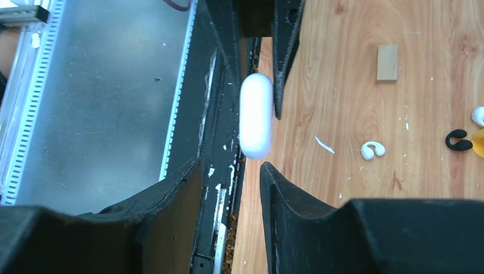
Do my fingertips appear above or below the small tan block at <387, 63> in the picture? Below
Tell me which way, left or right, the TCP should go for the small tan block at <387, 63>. Right
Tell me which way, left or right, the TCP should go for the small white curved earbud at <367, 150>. Right
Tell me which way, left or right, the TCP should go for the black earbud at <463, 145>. Right
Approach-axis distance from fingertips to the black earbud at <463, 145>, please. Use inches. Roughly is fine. 4 in
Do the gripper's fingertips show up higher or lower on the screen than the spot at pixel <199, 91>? Lower
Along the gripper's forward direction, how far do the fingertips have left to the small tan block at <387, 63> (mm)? 202 mm
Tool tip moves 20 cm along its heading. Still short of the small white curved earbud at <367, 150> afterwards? No
